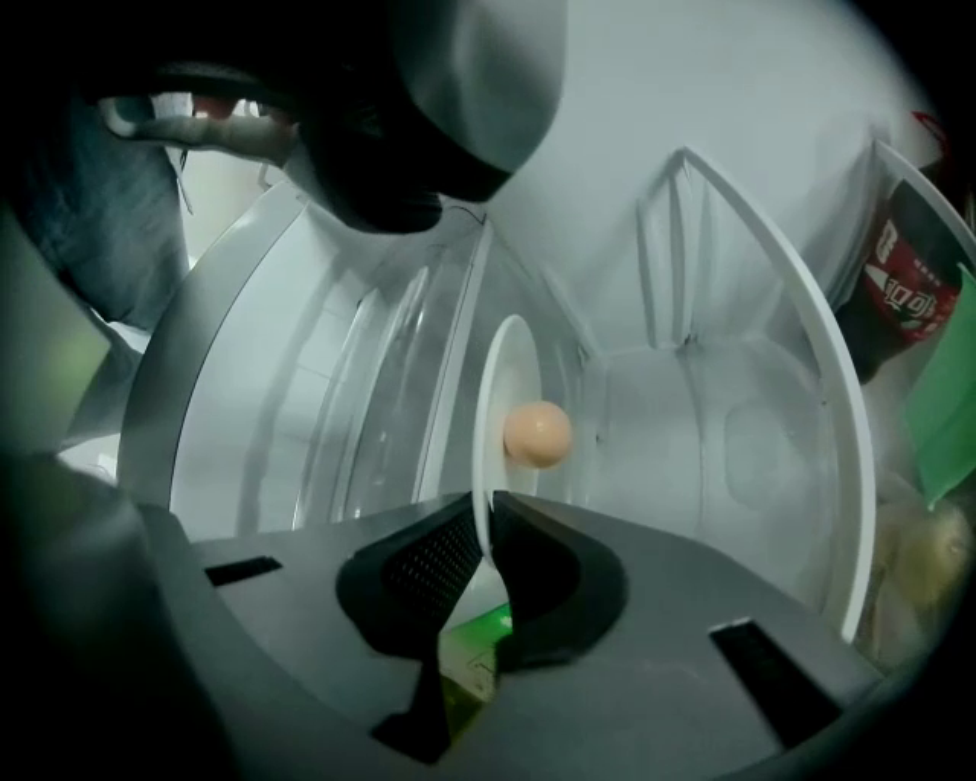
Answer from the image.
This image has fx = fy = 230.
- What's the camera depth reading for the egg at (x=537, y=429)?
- 0.128 m
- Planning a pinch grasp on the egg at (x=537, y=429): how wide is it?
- 0.039 m
